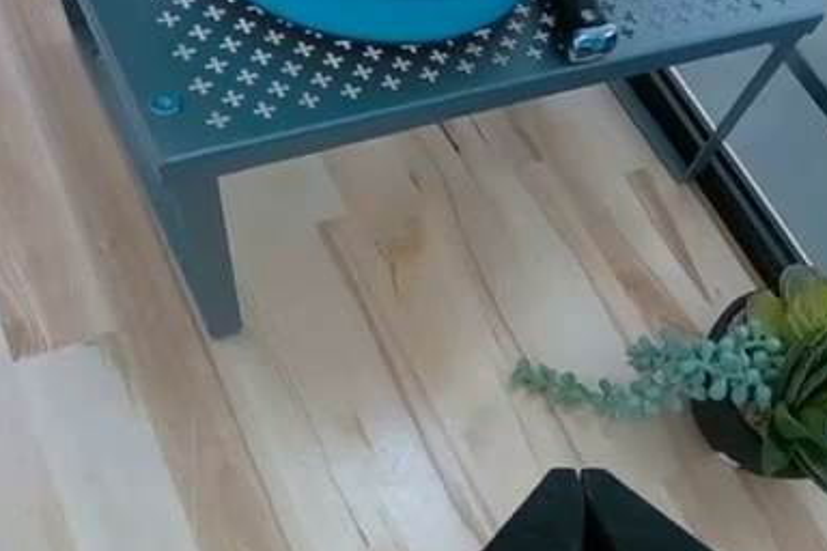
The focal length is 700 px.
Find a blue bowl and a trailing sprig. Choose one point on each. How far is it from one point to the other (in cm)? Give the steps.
Blue bowl: pixel (395, 18), depth ~ 24.1 cm
Trailing sprig: pixel (692, 366), depth ~ 32.5 cm
Difference in the image plane ~ 17.2 cm
Depth difference = 32.5 - 24.1 = 8.4 cm
Distance = sqrt(difference in the image plane**2 + depth difference**2) = sqrt(17.2**2 + 8.4**2) = 19.1 cm
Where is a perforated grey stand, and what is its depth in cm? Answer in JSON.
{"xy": [237, 93], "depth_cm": 24.2}
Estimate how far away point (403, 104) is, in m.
0.260
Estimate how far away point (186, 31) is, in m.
0.248
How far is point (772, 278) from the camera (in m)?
0.446
